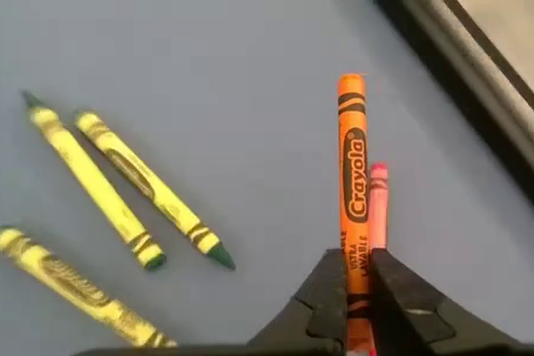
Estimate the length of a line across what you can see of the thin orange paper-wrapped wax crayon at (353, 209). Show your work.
Actual span ≈ 8.3 cm
Edge pixels: (351, 74), (357, 351)
Span in the image = √((357 - 351)² + (351 - 74)²) = 277 px
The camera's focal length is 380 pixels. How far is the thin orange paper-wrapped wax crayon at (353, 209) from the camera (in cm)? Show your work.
Depth = focal length · actual span / span in the image = 380 · 8.3 / 277 = 11.4 cm
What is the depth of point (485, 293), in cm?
19.0
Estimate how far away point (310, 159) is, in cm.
18.8
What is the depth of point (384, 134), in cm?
20.4
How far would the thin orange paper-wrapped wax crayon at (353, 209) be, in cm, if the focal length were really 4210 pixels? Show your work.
Depth = focal length · actual span / span in the image = 4210 · 8.3 / 277 = 126.1 cm
